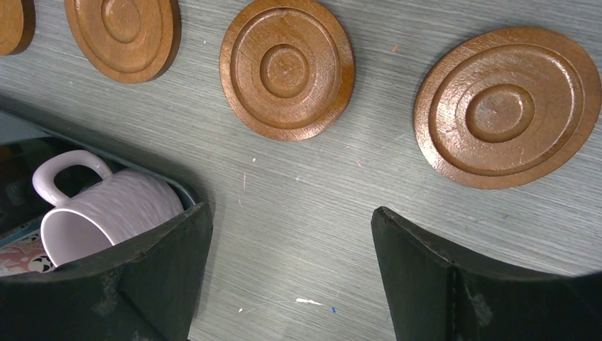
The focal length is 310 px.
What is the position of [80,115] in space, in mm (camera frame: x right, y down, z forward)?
(-230, -62, 322)

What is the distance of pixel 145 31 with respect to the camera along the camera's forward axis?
257 millimetres

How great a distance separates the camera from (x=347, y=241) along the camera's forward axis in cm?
28.9

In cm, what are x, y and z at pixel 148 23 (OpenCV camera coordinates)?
(-12.5, -12.6, 25.4)

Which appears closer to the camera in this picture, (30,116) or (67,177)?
(67,177)

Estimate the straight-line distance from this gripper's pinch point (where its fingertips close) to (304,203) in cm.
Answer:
13.8

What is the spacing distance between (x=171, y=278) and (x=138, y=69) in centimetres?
23.6

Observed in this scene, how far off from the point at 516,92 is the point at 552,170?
0.199 ft

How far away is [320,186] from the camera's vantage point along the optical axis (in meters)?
0.28

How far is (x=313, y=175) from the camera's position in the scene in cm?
27.3

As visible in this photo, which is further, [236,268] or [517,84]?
[236,268]

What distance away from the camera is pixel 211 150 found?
293 mm

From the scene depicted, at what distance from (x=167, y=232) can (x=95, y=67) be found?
25.8cm

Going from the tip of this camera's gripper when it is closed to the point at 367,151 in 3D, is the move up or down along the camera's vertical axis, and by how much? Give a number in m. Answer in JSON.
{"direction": "up", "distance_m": 0.037}

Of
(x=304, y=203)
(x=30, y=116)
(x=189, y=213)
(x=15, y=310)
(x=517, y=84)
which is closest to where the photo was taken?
(x=15, y=310)

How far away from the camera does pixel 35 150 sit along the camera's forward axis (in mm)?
303

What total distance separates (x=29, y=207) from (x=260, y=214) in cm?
22.2

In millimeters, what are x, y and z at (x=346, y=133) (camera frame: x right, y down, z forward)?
(40, -34, 251)

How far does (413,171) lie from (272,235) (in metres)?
0.15

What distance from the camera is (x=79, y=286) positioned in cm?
5.9

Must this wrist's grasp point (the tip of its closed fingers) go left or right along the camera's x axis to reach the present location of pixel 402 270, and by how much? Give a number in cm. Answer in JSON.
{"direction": "right", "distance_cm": 3.9}

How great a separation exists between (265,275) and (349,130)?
0.603ft

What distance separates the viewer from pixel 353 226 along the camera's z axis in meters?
0.28

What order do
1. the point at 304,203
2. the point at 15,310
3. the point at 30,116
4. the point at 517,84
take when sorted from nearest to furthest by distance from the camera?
the point at 15,310 → the point at 517,84 → the point at 304,203 → the point at 30,116

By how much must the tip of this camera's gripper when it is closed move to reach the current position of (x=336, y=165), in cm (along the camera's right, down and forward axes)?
(3.6, -2.5, 11.5)

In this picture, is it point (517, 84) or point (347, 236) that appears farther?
point (347, 236)

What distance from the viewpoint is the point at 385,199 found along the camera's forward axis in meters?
0.26
